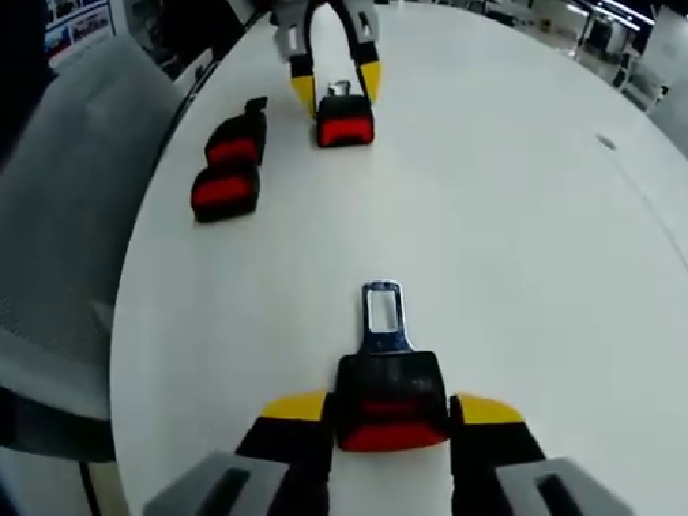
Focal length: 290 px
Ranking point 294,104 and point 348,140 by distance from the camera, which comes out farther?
Point 294,104

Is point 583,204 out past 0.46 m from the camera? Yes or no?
No

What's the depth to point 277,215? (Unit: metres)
0.205 m

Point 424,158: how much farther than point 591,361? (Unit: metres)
0.108 m

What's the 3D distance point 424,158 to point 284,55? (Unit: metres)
0.163 m

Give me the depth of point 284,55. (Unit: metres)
0.213 m

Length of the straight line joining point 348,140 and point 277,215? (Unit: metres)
0.095 m

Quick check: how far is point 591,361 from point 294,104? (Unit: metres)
0.378 m

